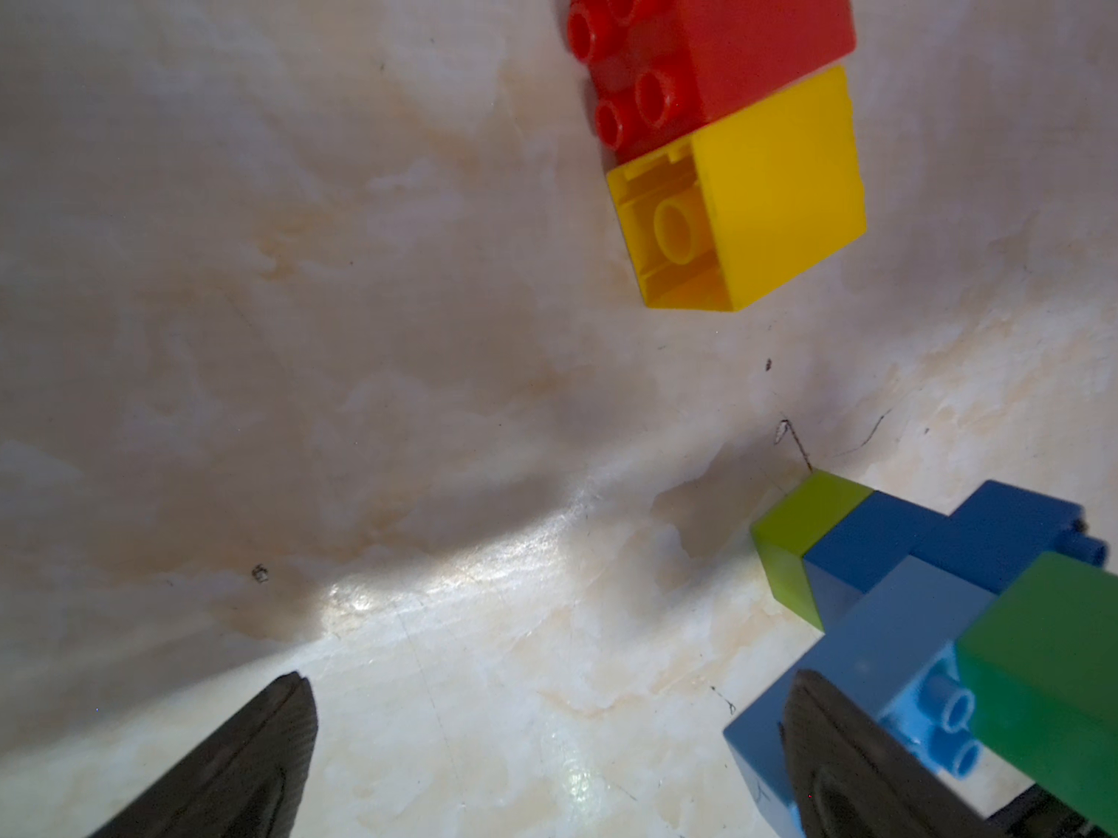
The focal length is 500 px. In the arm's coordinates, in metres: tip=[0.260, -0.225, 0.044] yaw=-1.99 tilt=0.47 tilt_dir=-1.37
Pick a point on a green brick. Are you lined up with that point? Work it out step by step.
Green brick: pixel (1104, 669)
Where the gripper would land: (489, 611)
Error right in the image ~ 0.091 m
Error up in the image ~ 0.010 m, after correcting for the viewing angle (in raw pixels, the point is below the landing spot)
Image right, in the arm's axes = (cos(yaw), sin(yaw)) = (cos(-1.99), sin(-1.99)) = (-0.407, -0.913)
Image up, in the arm's axes = (-sin(yaw), cos(yaw)) = (0.913, -0.407)
Move = error right * image right + error up * image up = 0.091 * (-0.407, -0.913) + 0.010 * (0.913, -0.407) = (-0.028, -0.087) m
Target = tip + move = (0.260, -0.225) + (-0.028, -0.087) = (0.232, -0.312) m
Length of the move = sqrt((-0.028)**2 + (-0.087)**2) = 0.091 m
Lined up (within 0.02 m)? 0.091 >= 0.02, so no
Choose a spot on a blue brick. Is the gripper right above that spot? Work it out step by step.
Blue brick: pixel (872, 540)
Where the gripper would land: (489, 611)
Error right in the image ~ 0.097 m
Error up in the image ~ 0.014 m
Image right, in the arm's axes = (cos(yaw), sin(yaw)) = (cos(-1.99), sin(-1.99)) = (-0.407, -0.913)
Image up, in the arm's axes = (-sin(yaw), cos(yaw)) = (0.913, -0.407)
Move = error right * image right + error up * image up = 0.097 * (-0.407, -0.913) + 0.014 * (0.913, -0.407) = (-0.027, -0.094) m
Target = tip + move = (0.260, -0.225) + (-0.027, -0.094) = (0.233, -0.319) m
Length of the move = sqrt((-0.027)**2 + (-0.094)**2) = 0.098 m
Lined up (within 0.02 m)? 0.098 >= 0.02, so no
